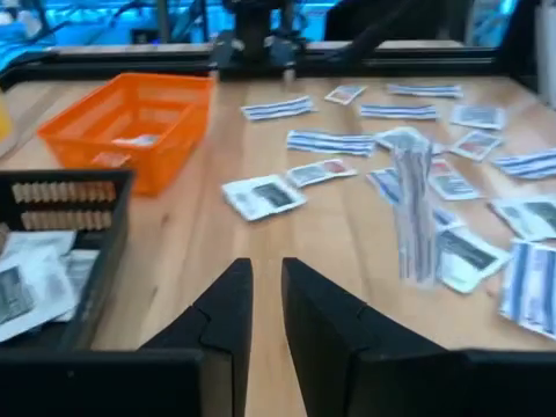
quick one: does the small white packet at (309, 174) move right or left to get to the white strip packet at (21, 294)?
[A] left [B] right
A

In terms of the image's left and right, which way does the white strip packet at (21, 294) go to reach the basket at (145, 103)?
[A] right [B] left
A

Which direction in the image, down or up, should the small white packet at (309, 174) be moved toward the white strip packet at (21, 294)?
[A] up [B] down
B

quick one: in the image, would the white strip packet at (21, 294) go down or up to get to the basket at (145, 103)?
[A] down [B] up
B

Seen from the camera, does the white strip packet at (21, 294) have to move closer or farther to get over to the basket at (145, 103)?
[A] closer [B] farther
B

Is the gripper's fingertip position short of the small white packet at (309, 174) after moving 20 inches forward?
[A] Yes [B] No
B

